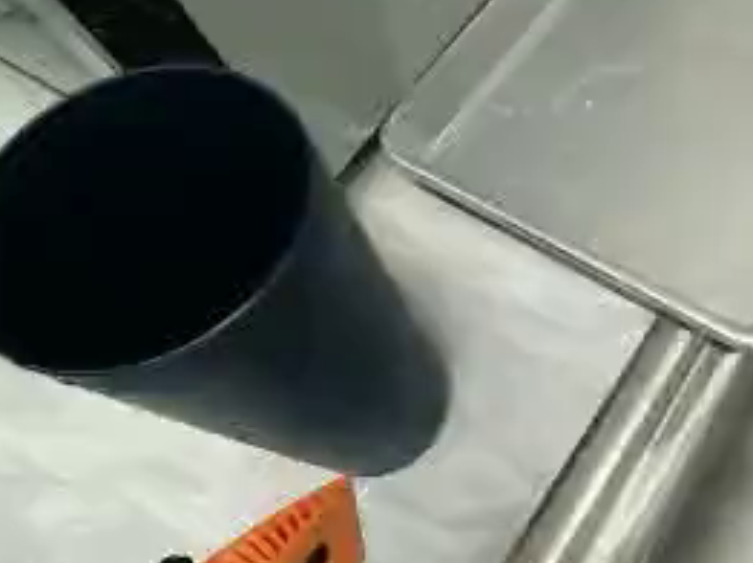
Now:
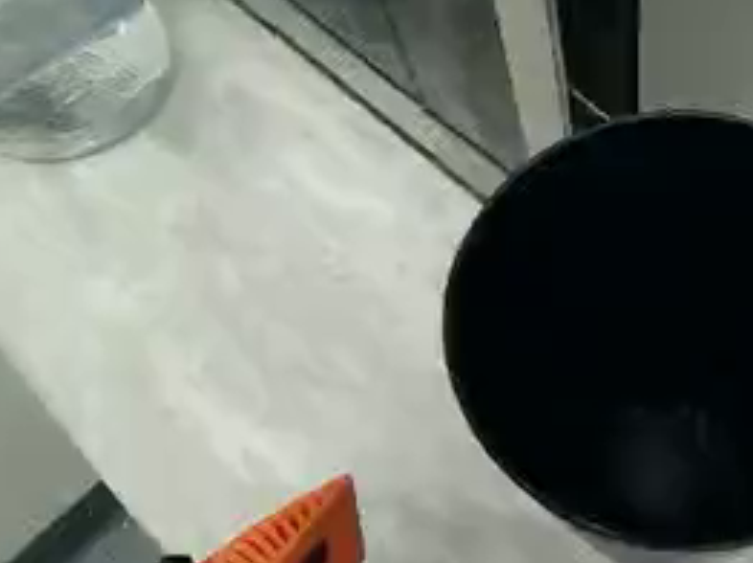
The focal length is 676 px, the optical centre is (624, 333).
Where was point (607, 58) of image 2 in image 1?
[169, 34]
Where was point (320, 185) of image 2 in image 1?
hidden
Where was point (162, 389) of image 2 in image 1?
out of view
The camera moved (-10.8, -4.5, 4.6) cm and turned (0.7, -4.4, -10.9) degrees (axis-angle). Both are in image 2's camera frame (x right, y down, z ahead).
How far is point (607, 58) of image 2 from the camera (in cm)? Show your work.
In image 1: (169, 34)
Lens distortion: small
Corrected for the turn = (169, 34) rotated by (-0.7, 4.4, 10.9) degrees = (302, -15)
Disparity in x = 302 - 607 = -305 px
Pixels from centre = 302 - 624 = -322 px
Depth = (focal length · move right - pixels from centre · move ahead) / disparity = (676 · (-10.8) - (-322) · 4.6) / (-305) = (-7300.8 - (-1481.2)) / (-305) = -5819.6 / (-305) = 19.1 cm
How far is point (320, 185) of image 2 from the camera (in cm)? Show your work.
In image 1: hidden, so can't triangulate
Estimated depth ≈ 32.5 cm
